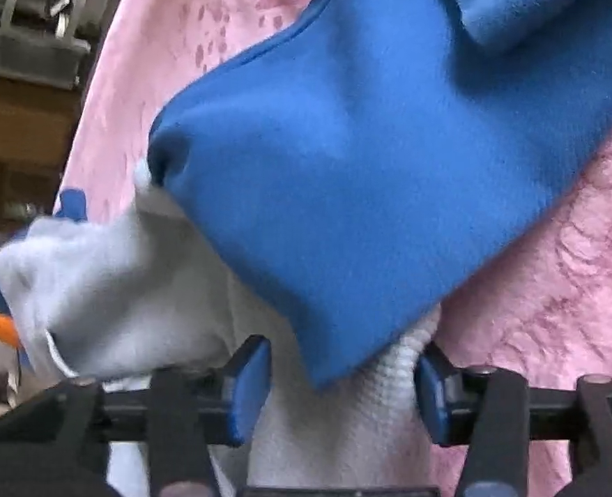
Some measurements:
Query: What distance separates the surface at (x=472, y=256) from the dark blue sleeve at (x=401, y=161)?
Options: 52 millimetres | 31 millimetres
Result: 31 millimetres
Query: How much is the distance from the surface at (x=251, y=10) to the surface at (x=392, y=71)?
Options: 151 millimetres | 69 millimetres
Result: 151 millimetres
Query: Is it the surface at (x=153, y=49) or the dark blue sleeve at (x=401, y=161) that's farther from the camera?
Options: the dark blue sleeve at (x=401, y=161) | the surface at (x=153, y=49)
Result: the surface at (x=153, y=49)
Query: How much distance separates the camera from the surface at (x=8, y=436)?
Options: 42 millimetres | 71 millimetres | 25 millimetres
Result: 71 millimetres
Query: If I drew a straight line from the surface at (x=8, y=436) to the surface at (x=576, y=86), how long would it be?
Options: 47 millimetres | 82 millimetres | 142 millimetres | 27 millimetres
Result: 142 millimetres
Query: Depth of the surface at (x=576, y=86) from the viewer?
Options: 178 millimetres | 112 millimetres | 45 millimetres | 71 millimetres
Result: 112 millimetres
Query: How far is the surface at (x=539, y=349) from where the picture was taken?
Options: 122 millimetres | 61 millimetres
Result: 122 millimetres
